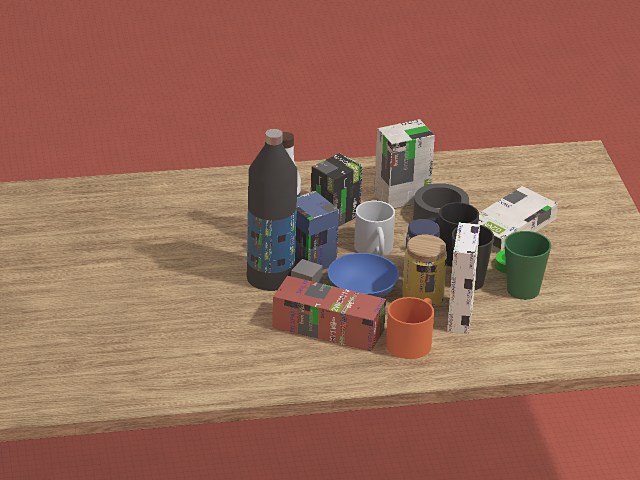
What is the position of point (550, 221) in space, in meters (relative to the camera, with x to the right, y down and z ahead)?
(0.442, -0.036, 4.493)

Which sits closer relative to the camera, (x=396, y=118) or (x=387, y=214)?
(x=387, y=214)

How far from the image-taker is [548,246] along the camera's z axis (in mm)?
4257

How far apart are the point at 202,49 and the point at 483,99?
78.1cm

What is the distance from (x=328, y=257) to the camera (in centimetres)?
433.2

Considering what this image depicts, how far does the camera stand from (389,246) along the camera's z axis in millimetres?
4383

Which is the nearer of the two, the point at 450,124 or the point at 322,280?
the point at 322,280

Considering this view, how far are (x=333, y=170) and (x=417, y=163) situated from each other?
0.579 feet

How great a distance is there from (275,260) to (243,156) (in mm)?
1665

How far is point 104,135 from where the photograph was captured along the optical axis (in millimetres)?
5946

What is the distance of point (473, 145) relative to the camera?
596.3 centimetres

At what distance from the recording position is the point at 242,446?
4.934 meters

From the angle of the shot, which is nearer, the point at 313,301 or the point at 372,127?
the point at 313,301

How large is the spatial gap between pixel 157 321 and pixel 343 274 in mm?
364

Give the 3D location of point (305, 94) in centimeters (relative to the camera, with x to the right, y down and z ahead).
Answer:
(-3.8, -38.2, 614.8)

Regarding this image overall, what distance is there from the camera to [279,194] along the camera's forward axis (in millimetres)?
4164

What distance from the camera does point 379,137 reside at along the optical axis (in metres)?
4.477

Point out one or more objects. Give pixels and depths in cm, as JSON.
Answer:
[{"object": "mug", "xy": [374, 228], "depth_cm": 434.4}]
